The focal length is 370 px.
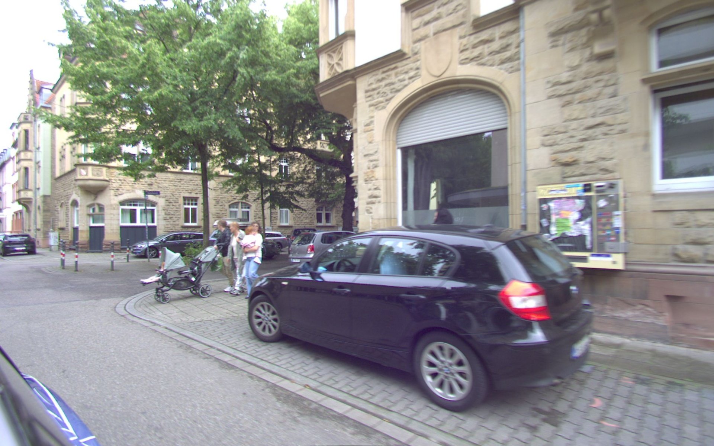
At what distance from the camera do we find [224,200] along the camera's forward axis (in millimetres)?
27789

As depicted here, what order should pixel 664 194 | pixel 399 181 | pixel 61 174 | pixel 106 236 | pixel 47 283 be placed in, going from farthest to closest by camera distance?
1. pixel 61 174
2. pixel 106 236
3. pixel 47 283
4. pixel 399 181
5. pixel 664 194

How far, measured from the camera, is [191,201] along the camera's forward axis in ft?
87.4

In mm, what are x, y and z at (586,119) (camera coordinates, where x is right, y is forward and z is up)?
(3014, 4755, 1278)

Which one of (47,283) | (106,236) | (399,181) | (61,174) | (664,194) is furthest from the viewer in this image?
(61,174)

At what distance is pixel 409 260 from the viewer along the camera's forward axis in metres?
3.77

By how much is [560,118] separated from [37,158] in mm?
43960

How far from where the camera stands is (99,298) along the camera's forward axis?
847 centimetres

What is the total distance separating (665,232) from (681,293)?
2.18 ft

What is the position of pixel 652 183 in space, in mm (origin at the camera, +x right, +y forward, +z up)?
(3458, 4265, 425)

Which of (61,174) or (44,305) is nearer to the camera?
(44,305)

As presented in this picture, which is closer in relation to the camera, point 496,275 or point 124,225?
point 496,275

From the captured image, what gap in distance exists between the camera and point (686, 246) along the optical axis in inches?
160

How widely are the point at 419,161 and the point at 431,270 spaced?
12.3 feet

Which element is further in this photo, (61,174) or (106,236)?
(61,174)

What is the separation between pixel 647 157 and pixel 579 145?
72cm

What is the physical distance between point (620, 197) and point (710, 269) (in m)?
1.09

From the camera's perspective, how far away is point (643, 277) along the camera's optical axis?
4.27 m

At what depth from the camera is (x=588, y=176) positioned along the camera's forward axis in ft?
15.3

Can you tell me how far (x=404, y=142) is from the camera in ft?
23.4

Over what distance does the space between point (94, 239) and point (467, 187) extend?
76.7 ft

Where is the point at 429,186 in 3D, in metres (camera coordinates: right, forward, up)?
(1.51, 7.20, 0.67)

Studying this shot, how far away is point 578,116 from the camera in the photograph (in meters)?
4.75
